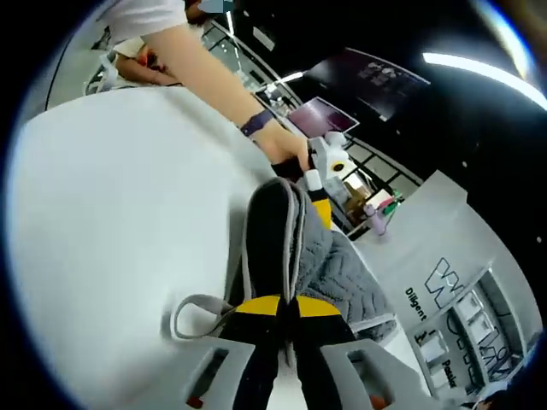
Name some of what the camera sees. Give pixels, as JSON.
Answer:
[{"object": "towel", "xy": [320, 256]}, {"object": "table", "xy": [111, 188]}]

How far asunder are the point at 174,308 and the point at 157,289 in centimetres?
1.3

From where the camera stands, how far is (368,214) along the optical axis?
6.913ft

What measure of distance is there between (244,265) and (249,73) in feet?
22.930

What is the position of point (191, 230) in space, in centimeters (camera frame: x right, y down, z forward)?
(-6.9, 1.2, 12.0)

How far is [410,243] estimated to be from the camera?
209.2cm

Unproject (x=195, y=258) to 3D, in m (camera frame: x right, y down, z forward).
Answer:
(-0.060, 0.030, 0.107)

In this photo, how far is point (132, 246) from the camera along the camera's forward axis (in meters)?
0.071

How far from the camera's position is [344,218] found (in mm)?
2488

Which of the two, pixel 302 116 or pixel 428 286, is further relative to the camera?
pixel 428 286

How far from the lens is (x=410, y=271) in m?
1.979

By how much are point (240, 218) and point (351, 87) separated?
31.34 inches

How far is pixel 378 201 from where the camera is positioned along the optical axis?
3587 millimetres

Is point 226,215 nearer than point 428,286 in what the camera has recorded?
Yes

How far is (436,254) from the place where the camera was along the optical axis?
1815 mm

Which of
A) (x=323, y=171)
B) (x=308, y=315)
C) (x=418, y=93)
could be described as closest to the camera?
(x=308, y=315)

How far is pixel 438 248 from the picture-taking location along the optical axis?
5.978 feet

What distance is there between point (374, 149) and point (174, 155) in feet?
16.730
